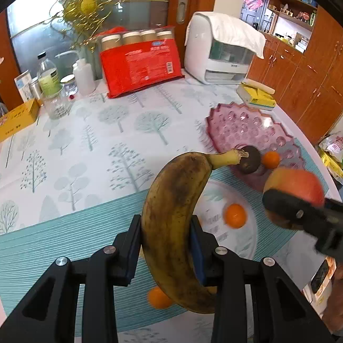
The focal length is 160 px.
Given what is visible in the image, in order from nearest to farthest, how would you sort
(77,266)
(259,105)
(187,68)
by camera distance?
(77,266) < (259,105) < (187,68)

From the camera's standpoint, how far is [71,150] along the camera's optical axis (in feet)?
1.072

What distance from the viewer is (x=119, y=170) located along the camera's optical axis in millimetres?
313

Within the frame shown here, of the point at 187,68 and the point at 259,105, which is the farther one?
the point at 187,68

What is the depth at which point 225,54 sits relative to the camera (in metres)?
0.459

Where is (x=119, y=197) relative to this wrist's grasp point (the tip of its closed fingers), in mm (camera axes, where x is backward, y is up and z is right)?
(-154, -6, -88)

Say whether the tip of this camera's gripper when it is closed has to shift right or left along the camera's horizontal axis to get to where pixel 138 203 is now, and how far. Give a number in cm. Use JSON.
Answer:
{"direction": "left", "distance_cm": 5.2}

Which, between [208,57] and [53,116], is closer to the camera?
[53,116]

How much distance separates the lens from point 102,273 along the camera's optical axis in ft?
0.187

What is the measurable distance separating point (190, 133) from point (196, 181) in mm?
299

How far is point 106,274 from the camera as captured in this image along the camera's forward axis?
57 mm

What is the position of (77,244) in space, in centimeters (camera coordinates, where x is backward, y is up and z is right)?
(-22.5, -12.4, -16.1)

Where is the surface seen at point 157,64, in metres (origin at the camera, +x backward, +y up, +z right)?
(-0.444, 0.350, -0.040)

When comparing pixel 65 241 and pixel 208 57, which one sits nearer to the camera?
pixel 65 241

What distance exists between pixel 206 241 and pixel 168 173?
0.053 metres

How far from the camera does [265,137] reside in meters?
0.392

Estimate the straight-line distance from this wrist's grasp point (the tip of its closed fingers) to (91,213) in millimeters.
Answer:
191

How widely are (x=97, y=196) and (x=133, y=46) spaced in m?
0.425

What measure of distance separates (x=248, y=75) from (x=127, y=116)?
7.482 feet

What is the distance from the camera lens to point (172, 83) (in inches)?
20.71

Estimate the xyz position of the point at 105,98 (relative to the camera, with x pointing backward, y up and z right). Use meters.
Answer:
(-0.447, 0.235, -0.204)

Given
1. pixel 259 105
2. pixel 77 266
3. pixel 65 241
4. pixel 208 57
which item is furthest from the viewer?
pixel 259 105

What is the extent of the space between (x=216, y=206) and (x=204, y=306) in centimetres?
21.6

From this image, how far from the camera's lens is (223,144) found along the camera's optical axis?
1.167 ft

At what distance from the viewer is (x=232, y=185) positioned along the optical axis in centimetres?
32.7

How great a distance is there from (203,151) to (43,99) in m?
0.460

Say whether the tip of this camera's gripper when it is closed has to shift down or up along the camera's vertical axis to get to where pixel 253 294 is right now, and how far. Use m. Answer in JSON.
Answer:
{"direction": "down", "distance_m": 0.024}
